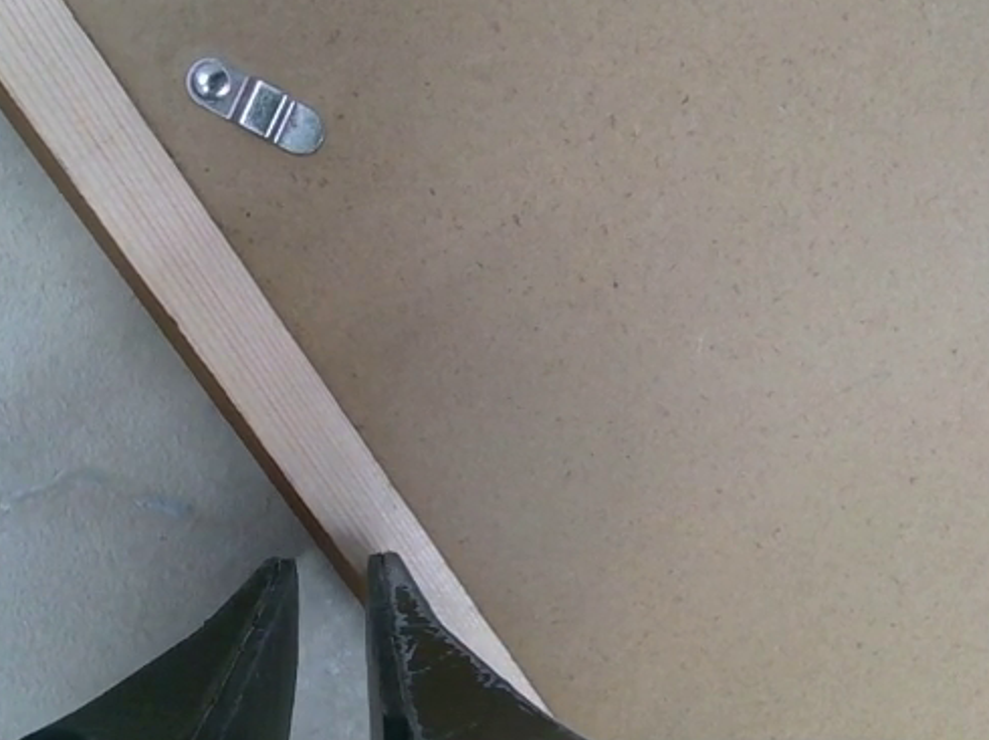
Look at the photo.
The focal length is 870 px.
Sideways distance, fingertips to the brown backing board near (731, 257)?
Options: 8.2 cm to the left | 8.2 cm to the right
8.2 cm to the right
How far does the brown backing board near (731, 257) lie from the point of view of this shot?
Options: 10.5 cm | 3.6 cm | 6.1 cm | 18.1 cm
18.1 cm
